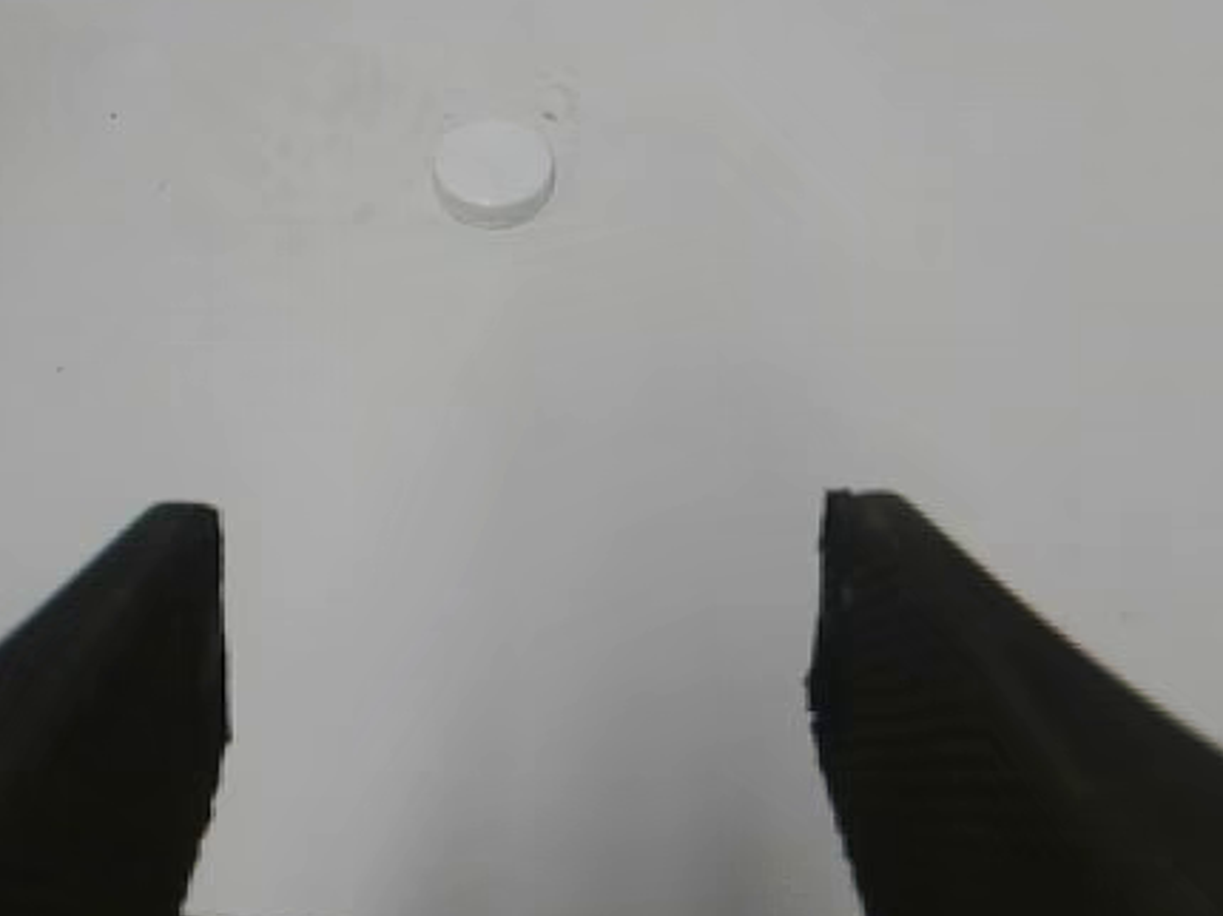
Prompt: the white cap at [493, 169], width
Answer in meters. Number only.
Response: 0.036

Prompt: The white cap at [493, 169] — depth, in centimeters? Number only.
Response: 42.8

